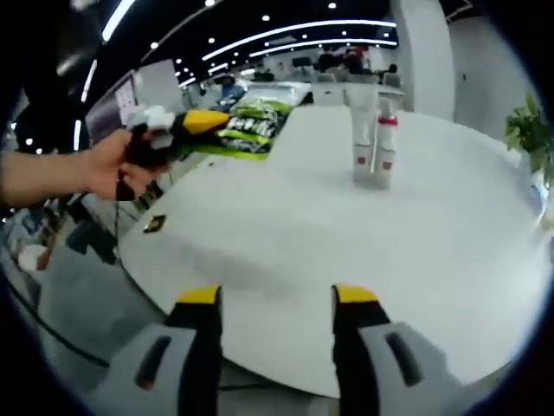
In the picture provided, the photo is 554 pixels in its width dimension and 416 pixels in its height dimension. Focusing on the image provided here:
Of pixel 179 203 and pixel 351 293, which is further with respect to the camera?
pixel 179 203

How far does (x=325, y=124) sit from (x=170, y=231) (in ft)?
2.200

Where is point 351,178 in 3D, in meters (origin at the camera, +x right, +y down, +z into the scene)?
(0.154, -0.059, 0.352)

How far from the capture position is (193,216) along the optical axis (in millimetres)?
351

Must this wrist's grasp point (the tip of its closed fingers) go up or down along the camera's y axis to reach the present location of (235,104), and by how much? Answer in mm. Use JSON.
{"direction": "up", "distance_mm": 167}

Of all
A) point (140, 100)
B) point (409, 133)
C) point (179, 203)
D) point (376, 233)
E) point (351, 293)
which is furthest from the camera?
point (140, 100)

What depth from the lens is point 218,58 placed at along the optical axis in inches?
149.41

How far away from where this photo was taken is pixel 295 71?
4.289 m

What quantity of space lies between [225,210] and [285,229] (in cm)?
13.5

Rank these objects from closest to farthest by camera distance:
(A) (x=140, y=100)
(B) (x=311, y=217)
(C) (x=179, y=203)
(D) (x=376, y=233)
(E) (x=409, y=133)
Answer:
(D) (x=376, y=233) < (B) (x=311, y=217) < (C) (x=179, y=203) < (E) (x=409, y=133) < (A) (x=140, y=100)

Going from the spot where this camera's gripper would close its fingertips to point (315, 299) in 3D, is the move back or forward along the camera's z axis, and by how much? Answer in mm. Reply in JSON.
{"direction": "forward", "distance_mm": 58}

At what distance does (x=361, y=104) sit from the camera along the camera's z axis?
0.251 meters

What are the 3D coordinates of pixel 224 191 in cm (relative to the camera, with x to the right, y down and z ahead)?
(-12.1, -3.6, 40.3)

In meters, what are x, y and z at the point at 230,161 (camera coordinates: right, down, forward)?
(-0.143, -0.138, 0.531)

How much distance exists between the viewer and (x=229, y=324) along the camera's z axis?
0.174 meters

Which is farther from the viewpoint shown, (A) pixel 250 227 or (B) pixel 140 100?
(B) pixel 140 100

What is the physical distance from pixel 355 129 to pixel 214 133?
245 mm

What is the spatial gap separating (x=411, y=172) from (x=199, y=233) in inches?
18.46

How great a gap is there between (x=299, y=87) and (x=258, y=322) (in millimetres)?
279

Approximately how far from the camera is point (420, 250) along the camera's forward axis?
0.194m

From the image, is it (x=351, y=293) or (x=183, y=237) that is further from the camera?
(x=183, y=237)

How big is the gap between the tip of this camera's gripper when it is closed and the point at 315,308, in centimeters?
8.2

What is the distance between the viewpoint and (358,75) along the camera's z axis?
244.4 centimetres

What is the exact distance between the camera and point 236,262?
24.6cm

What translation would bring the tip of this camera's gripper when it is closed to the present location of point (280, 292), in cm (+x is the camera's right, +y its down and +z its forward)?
(-0.8, 4.7, 7.3)

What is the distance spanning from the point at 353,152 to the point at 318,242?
0.608ft

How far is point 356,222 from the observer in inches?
10.33
